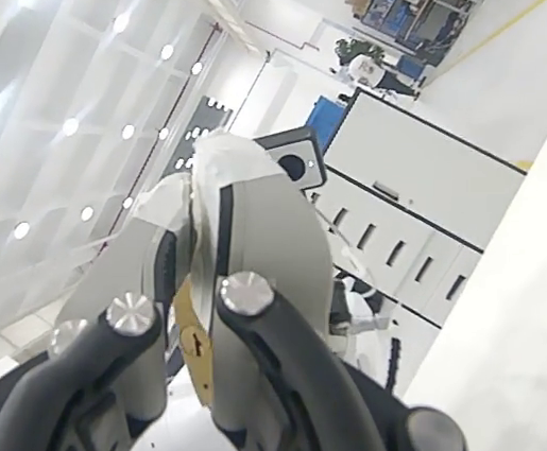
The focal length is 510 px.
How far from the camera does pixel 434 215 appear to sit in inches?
92.15

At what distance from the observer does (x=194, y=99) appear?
752.9 centimetres

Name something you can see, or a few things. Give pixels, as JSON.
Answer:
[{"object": "key", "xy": [192, 342]}]

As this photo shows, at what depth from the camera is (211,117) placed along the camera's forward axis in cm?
756.4

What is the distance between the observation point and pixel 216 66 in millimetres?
7538
